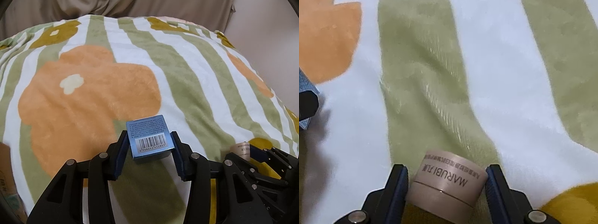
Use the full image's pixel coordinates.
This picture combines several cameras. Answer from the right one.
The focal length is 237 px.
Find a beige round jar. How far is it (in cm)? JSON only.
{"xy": [449, 187], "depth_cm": 10.0}
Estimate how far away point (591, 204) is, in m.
0.11
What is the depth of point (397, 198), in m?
0.09
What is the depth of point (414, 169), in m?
0.15
